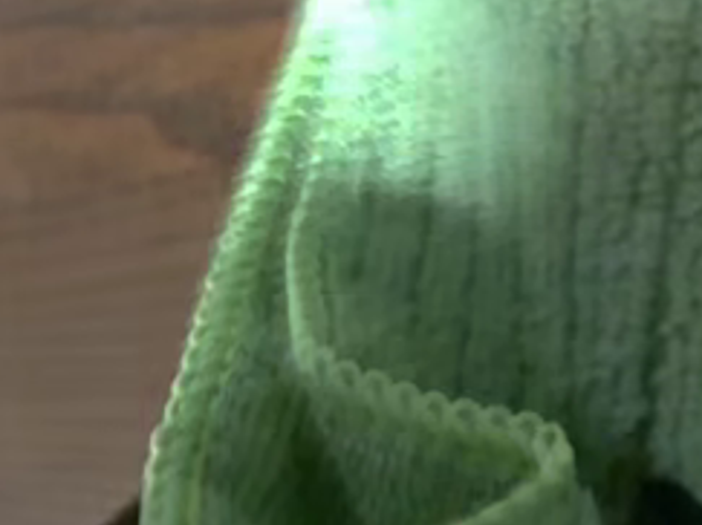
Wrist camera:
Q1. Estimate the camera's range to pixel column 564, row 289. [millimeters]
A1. 97mm

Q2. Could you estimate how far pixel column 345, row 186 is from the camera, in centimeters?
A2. 10.4cm

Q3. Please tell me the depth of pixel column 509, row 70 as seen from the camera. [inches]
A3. 3.8in

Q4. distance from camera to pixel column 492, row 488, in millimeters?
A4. 87mm

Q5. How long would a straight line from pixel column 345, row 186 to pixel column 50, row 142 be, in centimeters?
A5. 9.0cm

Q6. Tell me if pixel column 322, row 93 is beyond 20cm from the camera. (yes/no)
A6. No

